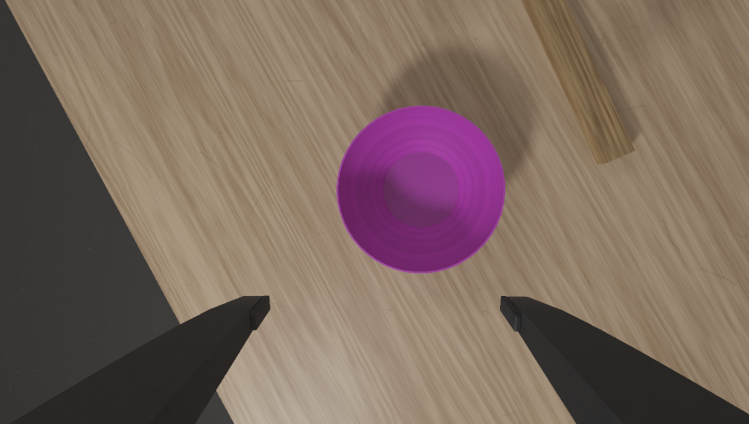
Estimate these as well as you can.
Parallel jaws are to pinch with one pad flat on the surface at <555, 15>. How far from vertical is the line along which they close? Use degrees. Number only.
0
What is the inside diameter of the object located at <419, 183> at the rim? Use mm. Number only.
95
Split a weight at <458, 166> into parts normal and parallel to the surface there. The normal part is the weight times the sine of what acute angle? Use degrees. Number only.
41
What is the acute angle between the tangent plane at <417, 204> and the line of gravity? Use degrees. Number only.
90
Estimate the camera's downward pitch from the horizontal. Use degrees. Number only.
79
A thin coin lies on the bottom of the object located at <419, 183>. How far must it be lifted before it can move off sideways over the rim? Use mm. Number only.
35
